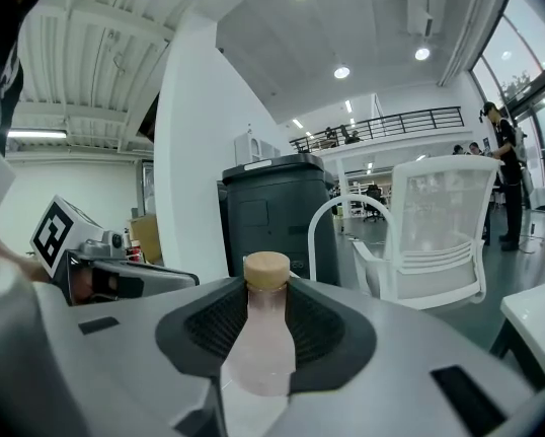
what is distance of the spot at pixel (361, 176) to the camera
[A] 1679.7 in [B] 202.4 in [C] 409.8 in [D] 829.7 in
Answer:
B
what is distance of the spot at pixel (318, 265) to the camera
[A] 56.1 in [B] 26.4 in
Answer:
B
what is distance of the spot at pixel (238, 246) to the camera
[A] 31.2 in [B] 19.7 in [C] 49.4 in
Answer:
A
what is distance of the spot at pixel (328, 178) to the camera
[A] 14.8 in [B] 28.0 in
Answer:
B
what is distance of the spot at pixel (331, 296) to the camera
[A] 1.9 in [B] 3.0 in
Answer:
B
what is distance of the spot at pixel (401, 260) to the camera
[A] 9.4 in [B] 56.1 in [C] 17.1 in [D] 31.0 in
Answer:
C
